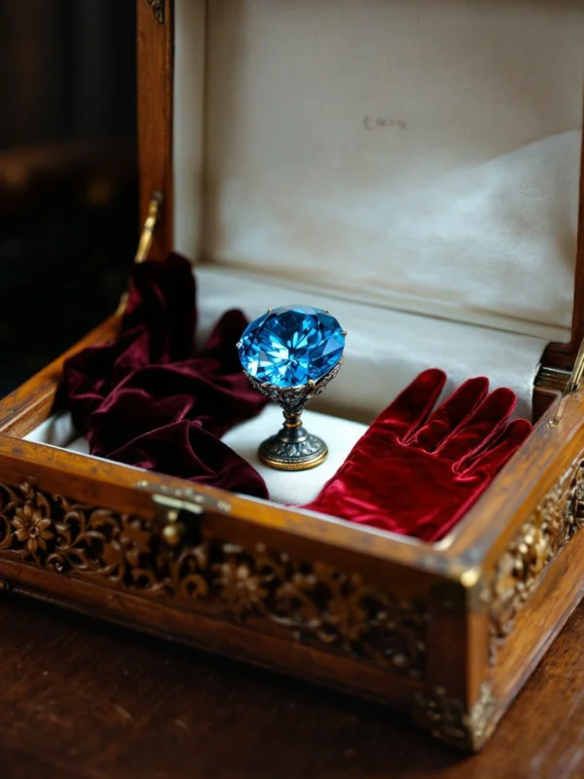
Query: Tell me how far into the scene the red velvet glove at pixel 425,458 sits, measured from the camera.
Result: Approx. 1.34 m
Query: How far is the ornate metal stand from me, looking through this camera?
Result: Approx. 1.40 m
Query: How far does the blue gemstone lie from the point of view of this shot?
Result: Approx. 1.35 m
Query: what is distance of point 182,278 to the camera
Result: Approx. 1.50 m
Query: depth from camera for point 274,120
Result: Approx. 1.51 m
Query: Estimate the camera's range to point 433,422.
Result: Approx. 1.38 m
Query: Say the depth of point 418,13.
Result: Approx. 1.42 m
